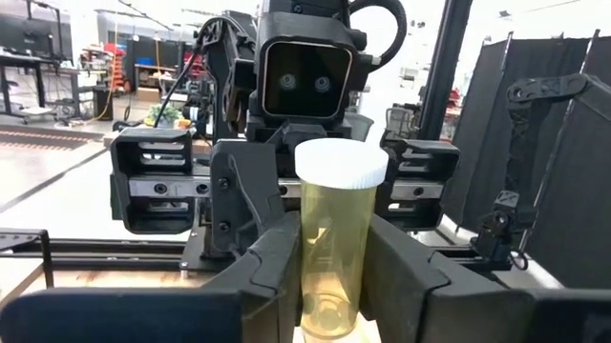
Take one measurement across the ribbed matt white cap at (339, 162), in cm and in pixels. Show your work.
Physical size ≈ 2.5 cm
Edges: (295, 158), (386, 168)
Size in the image = sqrt((386 - 295)^2 + (168 - 158)^2) = 92 px
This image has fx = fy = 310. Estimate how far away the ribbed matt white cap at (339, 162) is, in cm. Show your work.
Depth = focal length * physical size / size in the image = 310 * 2.5 / 92 = 8.4 cm
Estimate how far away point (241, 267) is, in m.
0.066
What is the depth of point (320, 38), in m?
0.148
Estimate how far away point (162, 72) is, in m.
4.773
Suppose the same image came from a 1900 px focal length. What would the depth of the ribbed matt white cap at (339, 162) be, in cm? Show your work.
Depth = focal length * physical size / size in the image = 1900 * 2.5 / 92 = 51.6 cm
